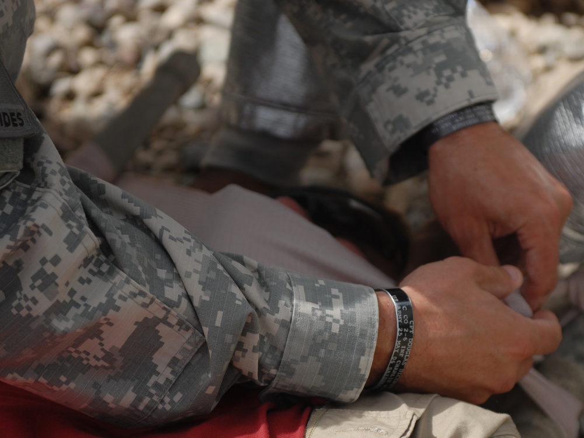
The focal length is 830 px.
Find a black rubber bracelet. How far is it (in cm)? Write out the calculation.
Position in the image: (400, 337)
Endpoints: (388, 389), (403, 291)
Apparent span = sqrt((403 - 388)^2 + (389 - 291)^2) = 99 px
Real span ≈ 6.8 cm
Distance from the camera = focal length * real span / apparent span = 830 * 6.8 / 99 = 57.0 cm
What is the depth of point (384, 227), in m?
0.824
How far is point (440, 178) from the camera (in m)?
0.667
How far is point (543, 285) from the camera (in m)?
0.651
